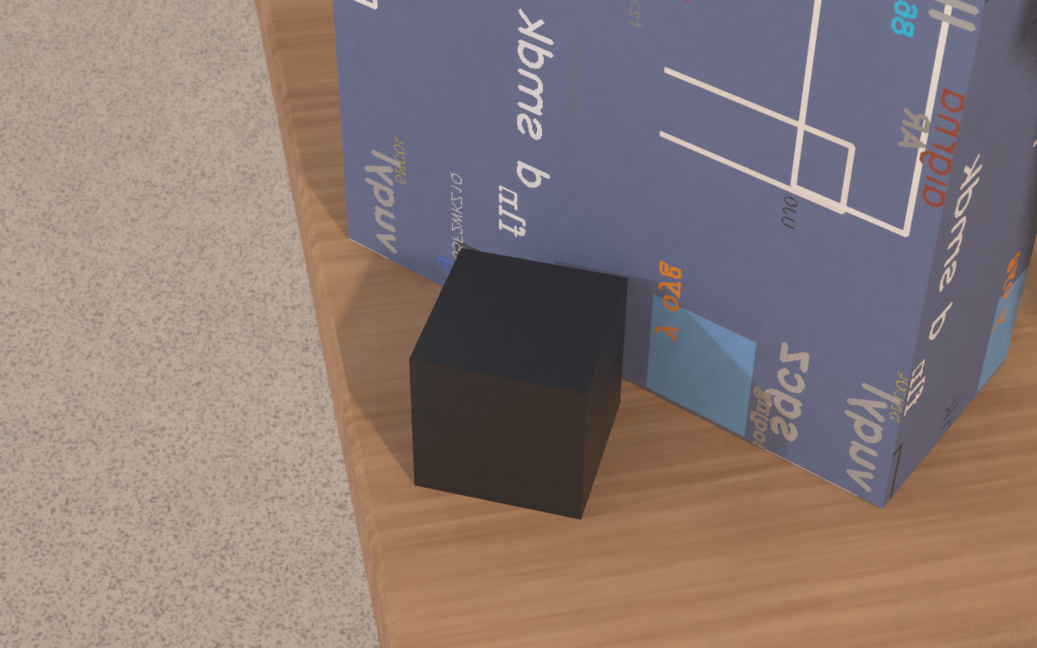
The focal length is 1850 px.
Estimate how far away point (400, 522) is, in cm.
41.2
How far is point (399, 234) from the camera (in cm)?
47.1
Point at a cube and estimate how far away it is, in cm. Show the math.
Location: (518, 381)
Endpoints: (490, 500), (538, 261)
Size in the image = √((538 − 490)² + (500 − 261)²) = 244 px
Actual size ≈ 5.5 cm
Distance = focal length × actual size ÷ size in the image = 1850 × 5.5 ÷ 244 = 41.7 cm
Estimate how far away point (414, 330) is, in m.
0.460
